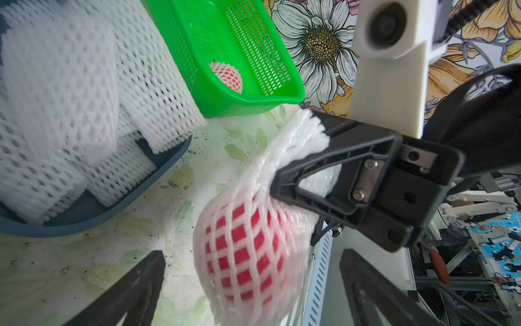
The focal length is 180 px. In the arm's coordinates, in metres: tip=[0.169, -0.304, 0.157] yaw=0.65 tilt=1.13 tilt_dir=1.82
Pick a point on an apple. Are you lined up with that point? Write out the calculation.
Apple: pixel (242, 237)
Spot straight below the gripper: (255, 261)
Offset right in the picture ~ -0.013 m
Offset up in the picture ~ 0.009 m
Picture right, in the arm's axes = (cos(yaw), sin(yaw)) = (cos(0.65), sin(0.65)) = (0.796, 0.605)
Picture up, in the arm's axes = (-sin(yaw), cos(yaw)) = (-0.605, 0.796)
Move = offset right * picture right + offset up * picture up = -0.013 * (0.796, 0.605) + 0.009 * (-0.605, 0.796) = (-0.016, -0.001) m
New position = tip + move = (0.169, -0.304) + (-0.016, -0.001) = (0.153, -0.305) m
Distance to move = sqrt((-0.016)**2 + (-0.001)**2) = 0.016 m
Lined up (within 0.02 m)? 0.016 < 0.02, so yes
